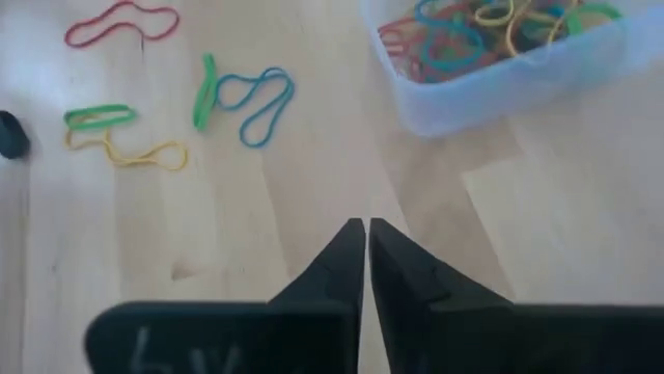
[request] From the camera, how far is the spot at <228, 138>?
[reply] 29.3cm.
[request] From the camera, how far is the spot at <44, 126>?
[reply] 34.7cm.
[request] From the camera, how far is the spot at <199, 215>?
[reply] 27.6cm.
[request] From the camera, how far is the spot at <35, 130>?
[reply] 34.8cm.
